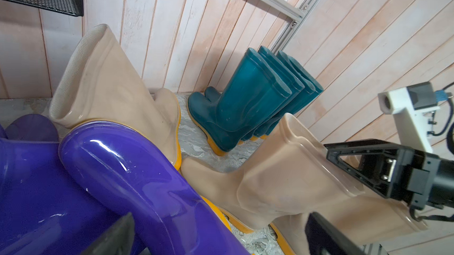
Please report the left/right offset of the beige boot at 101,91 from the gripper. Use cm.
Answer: Roughly 14.3 centimetres to the left for the beige boot at 101,91.
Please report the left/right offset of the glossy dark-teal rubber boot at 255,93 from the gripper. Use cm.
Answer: Roughly 8.7 centimetres to the right for the glossy dark-teal rubber boot at 255,93.
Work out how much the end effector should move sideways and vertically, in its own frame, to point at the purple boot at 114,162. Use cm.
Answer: The in-plane displacement from the gripper axis to the purple boot at 114,162 amounts to 11.6 centimetres to the left and 3.8 centimetres down.
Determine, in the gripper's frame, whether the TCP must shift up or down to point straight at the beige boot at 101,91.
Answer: To aim directly at the beige boot at 101,91, the end effector must shift, in its own frame, up.
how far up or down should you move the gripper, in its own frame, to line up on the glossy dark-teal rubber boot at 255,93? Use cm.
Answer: For the arm to point straight at the glossy dark-teal rubber boot at 255,93, its up/down shift in the end effector's frame is 5.5 centimetres down.
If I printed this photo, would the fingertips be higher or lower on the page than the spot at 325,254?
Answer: The fingertips are higher in the photo.
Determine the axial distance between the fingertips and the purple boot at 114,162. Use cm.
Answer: About 9.2 centimetres.
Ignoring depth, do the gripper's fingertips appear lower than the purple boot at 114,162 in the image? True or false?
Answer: True.
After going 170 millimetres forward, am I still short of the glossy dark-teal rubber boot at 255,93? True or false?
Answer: True
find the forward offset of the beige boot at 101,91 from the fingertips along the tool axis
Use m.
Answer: Approx. 0.145 metres.
